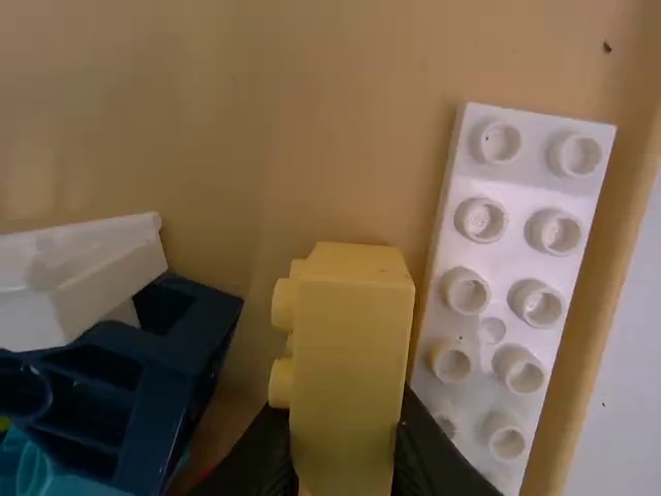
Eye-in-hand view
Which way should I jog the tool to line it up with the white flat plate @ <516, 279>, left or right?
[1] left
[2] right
2
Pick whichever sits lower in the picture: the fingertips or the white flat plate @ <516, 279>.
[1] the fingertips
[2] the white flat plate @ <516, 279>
1
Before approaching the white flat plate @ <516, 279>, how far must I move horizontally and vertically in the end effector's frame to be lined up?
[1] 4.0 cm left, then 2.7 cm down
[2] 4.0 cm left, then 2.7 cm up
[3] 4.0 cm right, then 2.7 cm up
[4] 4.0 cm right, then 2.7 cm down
3
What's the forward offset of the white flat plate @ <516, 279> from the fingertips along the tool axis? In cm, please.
0.9 cm
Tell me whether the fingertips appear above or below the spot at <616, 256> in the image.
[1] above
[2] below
2
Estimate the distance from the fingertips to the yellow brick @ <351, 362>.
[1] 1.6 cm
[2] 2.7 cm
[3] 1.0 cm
2
